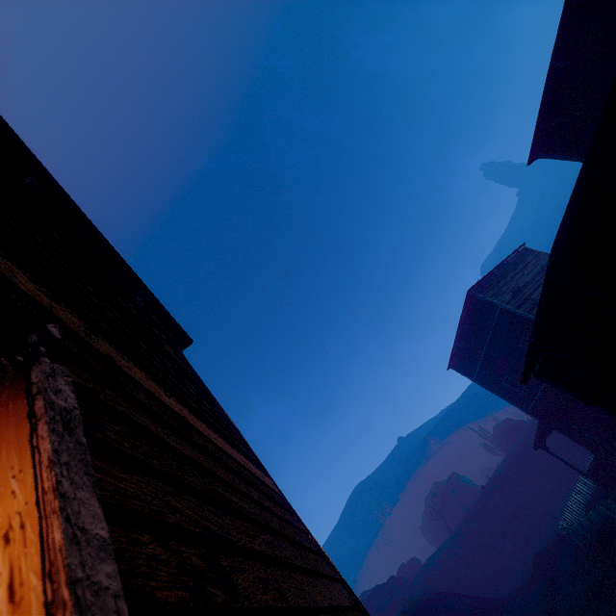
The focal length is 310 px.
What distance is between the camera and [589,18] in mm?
8914

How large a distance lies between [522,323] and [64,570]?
926 inches

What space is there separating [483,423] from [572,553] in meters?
58.9

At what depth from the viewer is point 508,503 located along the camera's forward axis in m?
32.2

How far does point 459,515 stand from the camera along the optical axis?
42375mm

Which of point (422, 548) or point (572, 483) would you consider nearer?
point (572, 483)

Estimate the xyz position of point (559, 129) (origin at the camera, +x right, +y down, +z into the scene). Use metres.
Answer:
(8.95, -6.35, 10.95)

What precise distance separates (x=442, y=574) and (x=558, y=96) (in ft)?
135

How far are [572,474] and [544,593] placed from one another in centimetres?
1712

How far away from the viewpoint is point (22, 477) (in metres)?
0.39

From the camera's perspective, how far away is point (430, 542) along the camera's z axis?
47031mm

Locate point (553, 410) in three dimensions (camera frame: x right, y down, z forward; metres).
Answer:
(15.10, 6.29, 18.91)

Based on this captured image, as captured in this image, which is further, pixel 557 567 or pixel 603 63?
pixel 557 567

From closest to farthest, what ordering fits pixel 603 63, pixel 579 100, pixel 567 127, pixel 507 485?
1. pixel 603 63
2. pixel 579 100
3. pixel 567 127
4. pixel 507 485

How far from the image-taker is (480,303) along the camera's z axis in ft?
68.8

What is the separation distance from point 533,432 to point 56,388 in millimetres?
48574

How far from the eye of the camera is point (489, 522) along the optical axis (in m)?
32.8

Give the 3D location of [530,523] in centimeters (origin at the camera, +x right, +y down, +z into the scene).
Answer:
(2132, 2058, 2947)

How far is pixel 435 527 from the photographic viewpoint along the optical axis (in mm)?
45469

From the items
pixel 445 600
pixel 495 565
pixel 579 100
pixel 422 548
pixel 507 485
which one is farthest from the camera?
pixel 422 548

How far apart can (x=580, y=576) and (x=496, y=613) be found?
905cm

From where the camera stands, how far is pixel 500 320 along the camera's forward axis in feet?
67.2

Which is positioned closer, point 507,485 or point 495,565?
point 495,565
